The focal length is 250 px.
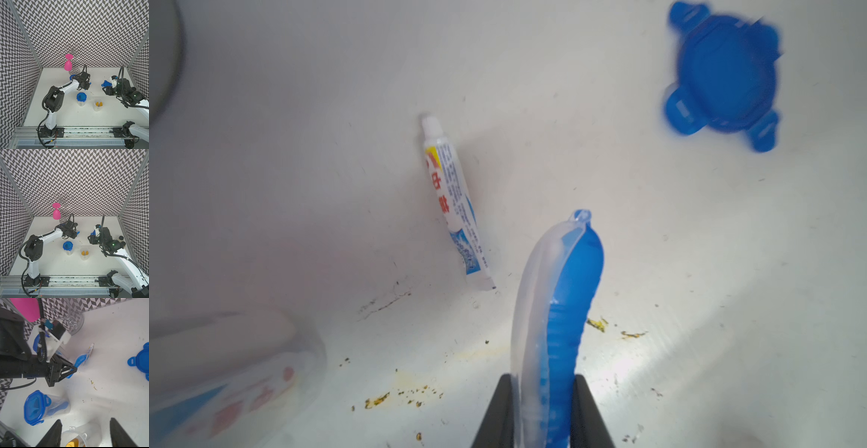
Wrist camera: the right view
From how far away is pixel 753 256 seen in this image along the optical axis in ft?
0.645

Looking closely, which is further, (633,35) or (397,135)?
(633,35)

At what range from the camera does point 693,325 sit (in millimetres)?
185

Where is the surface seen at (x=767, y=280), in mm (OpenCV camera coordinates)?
(185, 29, 197)

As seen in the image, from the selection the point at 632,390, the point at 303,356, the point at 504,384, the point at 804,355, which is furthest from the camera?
the point at 804,355

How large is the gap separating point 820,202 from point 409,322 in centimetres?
33.1

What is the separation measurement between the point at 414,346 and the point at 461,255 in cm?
6.0

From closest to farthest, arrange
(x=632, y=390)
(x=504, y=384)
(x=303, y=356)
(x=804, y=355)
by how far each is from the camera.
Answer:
(x=504, y=384) < (x=303, y=356) < (x=632, y=390) < (x=804, y=355)

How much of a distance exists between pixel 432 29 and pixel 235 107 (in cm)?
12.3

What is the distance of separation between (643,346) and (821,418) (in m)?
0.168

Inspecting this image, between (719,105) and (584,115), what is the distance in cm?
10.4

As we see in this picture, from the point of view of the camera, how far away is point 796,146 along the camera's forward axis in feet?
0.682

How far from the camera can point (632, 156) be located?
0.184 meters

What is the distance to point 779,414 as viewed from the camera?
0.194m

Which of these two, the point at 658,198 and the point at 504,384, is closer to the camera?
the point at 504,384

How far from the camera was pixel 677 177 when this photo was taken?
18.9 cm

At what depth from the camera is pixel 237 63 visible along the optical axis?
0.486 feet

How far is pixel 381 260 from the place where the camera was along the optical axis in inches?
6.09

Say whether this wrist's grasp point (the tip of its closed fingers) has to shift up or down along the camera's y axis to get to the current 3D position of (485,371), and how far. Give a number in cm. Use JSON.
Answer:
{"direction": "down", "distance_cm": 2.8}

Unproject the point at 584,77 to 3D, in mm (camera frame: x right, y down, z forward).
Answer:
(39, -110, 181)

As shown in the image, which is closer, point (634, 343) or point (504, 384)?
point (504, 384)

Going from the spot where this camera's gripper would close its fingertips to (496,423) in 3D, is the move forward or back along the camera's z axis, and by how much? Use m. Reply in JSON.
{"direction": "back", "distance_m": 0.028}

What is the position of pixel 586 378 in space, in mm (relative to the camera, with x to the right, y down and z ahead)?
(38, 88, 171)

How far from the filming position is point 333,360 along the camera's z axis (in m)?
0.148

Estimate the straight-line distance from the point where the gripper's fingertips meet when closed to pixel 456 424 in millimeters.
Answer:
97

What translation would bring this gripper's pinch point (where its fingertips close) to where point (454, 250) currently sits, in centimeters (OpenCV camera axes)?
(-4.9, -4.4, 6.7)

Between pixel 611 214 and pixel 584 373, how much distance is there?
0.345 ft
